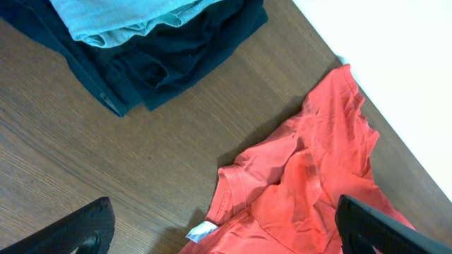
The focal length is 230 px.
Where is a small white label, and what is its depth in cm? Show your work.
Location: (206, 228)
Edge pixels: (190, 239), (211, 223)
Apparent span = √((211 − 190)² + (239 − 223)²) = 26 px
True span ≈ 3.5 cm
Distance from the camera = focal length × true span / apparent span = 230 × 3.5 / 26 = 31.0 cm
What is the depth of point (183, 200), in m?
0.315
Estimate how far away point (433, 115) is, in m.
0.407
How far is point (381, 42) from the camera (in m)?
0.359
